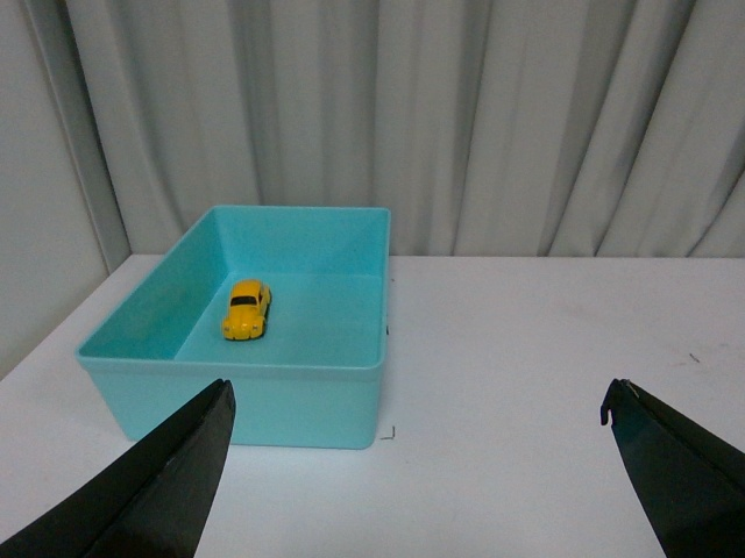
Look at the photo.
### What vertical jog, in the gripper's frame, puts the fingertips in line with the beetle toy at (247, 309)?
21.5 cm down

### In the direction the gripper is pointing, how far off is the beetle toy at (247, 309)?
36.2 cm

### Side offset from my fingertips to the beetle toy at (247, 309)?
14.8 cm left

